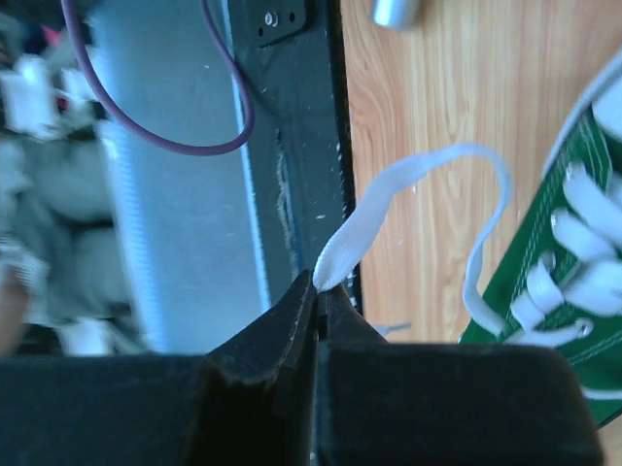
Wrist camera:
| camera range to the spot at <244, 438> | 5.2 centimetres |
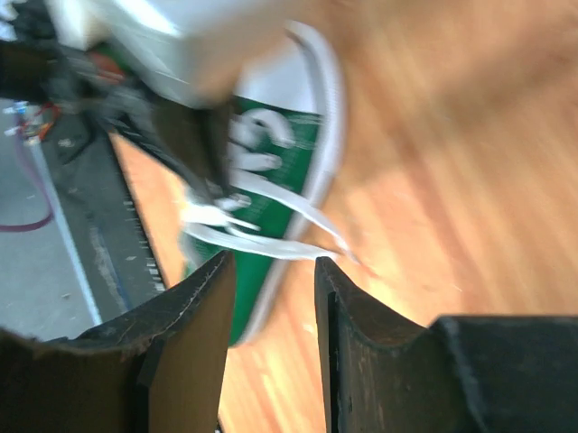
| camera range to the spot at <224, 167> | 21.4 centimetres |
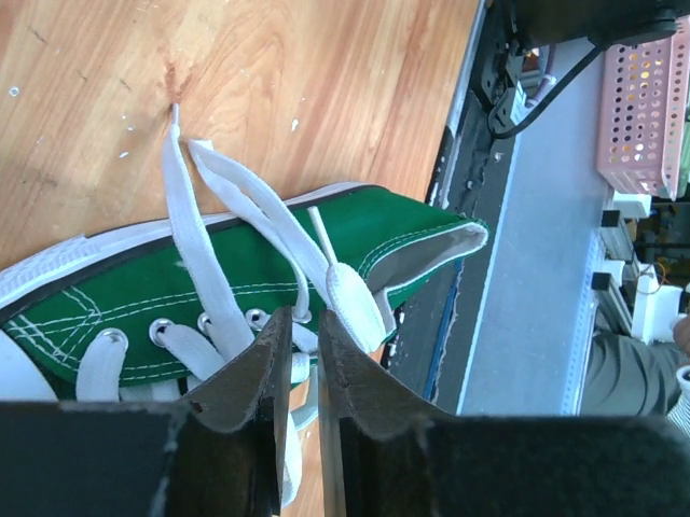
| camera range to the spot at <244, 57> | 21.6 centimetres |
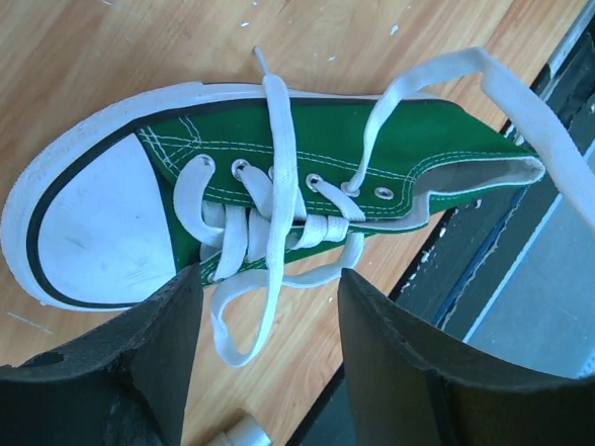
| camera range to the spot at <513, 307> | 45.3 centimetres |
